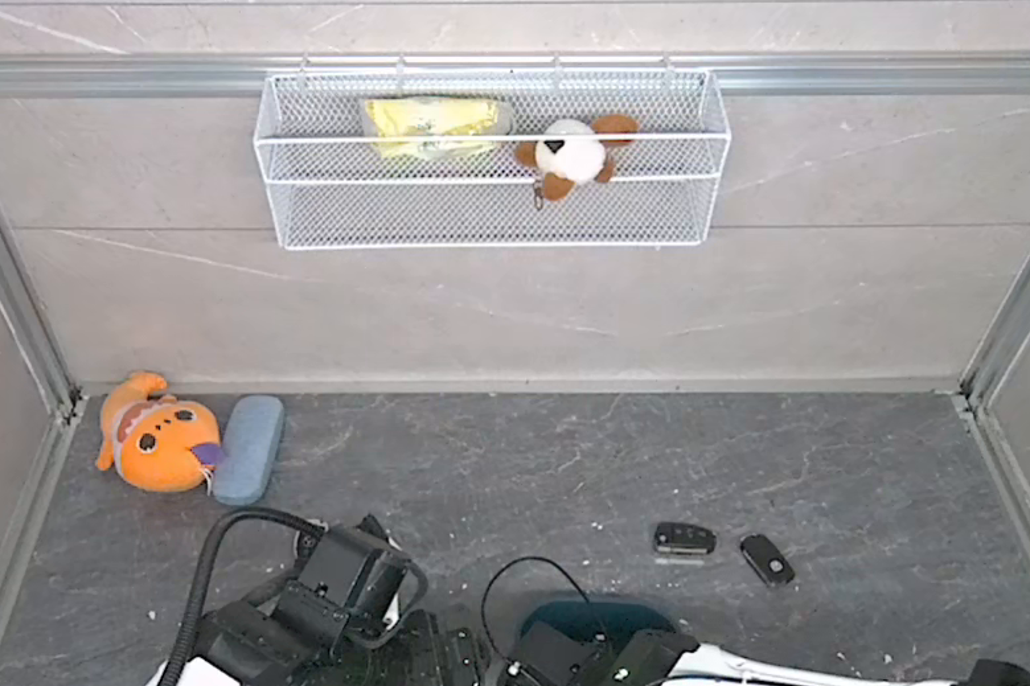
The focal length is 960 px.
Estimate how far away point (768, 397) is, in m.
1.230
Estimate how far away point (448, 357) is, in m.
1.232
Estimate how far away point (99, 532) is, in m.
1.105
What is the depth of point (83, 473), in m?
1.155
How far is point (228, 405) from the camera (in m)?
1.187
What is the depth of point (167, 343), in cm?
121.7
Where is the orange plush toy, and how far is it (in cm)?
(154, 439), 107.0 cm
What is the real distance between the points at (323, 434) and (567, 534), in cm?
33.1
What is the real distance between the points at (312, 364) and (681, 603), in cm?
55.9
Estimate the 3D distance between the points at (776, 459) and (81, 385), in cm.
89.5
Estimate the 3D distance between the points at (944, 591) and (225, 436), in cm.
82.6
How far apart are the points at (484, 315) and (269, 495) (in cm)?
34.0
